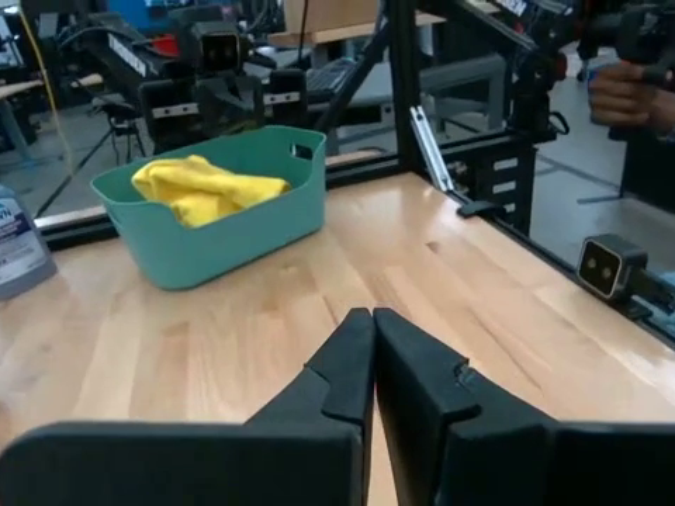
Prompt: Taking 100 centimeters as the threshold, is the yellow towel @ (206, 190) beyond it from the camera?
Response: no

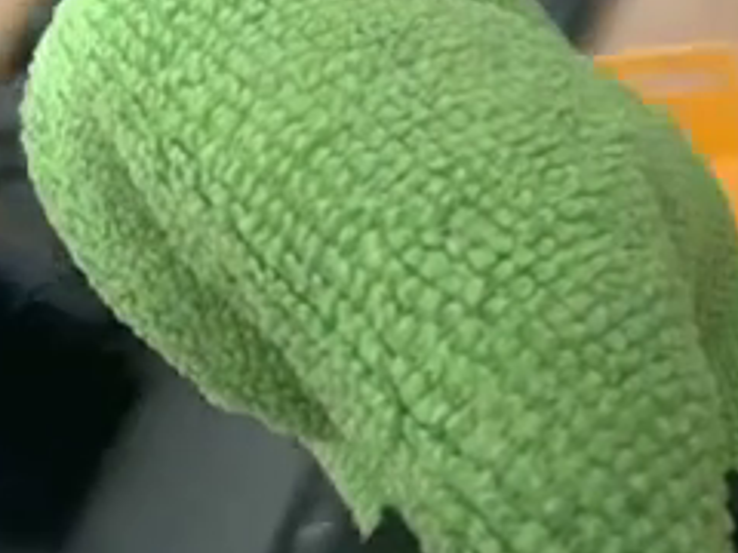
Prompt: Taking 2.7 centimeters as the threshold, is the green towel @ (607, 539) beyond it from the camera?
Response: yes

